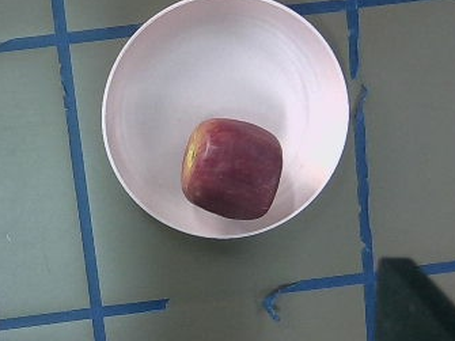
Query: Before I do anything, I need to know how wide the apple is. Use cm. Answer in JSON.
Result: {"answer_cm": 7.2}
Query: Estimate the distance that separates the plate near (237, 56) and the apple near (234, 167). Use cm. Answer in JSON.
Result: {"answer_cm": 10.6}
